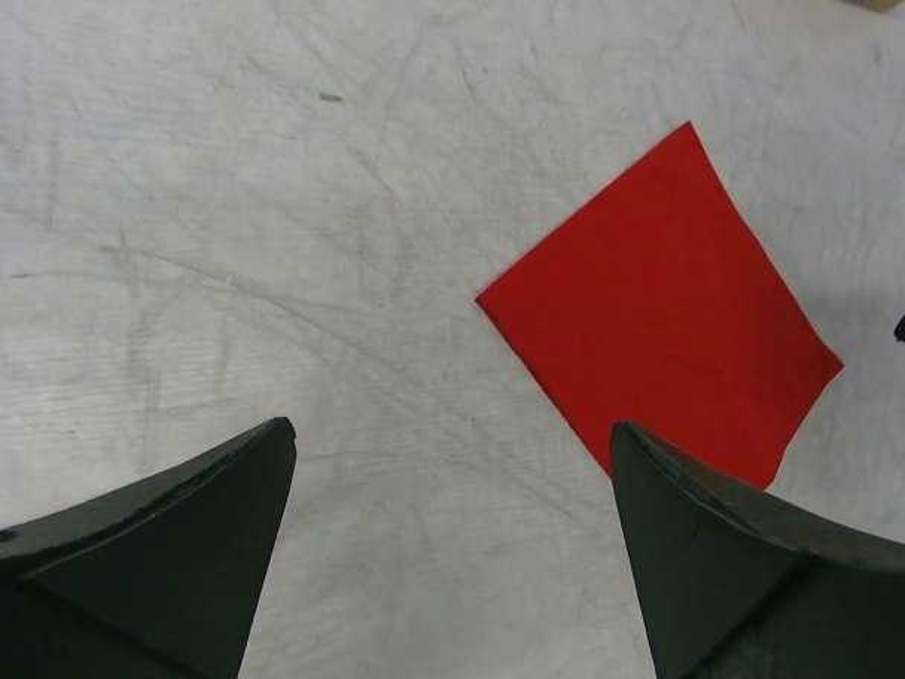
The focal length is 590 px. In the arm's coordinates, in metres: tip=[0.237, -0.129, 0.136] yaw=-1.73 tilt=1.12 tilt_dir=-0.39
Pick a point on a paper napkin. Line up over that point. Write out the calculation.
Paper napkin: pixel (670, 313)
Where the gripper would land: (344, 447)
Gap right in the picture ≈ 0.191 m
Gap up in the picture ≈ 0.086 m
Picture right, in the arm's axes = (cos(yaw), sin(yaw)) = (cos(-1.73), sin(-1.73)) = (-0.159, -0.987)
Picture up, in the arm's axes = (-sin(yaw), cos(yaw)) = (0.987, -0.159)
Move = gap right × picture right + gap up × picture up = 0.191 × (-0.159, -0.987) + 0.086 × (0.987, -0.159) = (0.055, -0.202) m
New position = tip + move = (0.237, -0.129) + (0.055, -0.202) = (0.292, -0.331) m
Distance to move = √(0.055² + (-0.202)²) = 0.209 m
Lined up before moving (within 0.02 m)? 0.209 ≥ 0.02, so no
